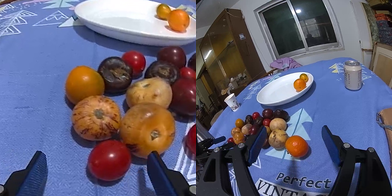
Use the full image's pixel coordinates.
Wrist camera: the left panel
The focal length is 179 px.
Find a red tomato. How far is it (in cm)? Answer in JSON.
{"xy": [110, 160], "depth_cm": 11.5}
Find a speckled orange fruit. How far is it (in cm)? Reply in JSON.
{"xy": [147, 129], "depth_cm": 12.4}
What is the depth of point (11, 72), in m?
0.22
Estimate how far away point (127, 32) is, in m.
0.23
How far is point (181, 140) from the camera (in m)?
0.15
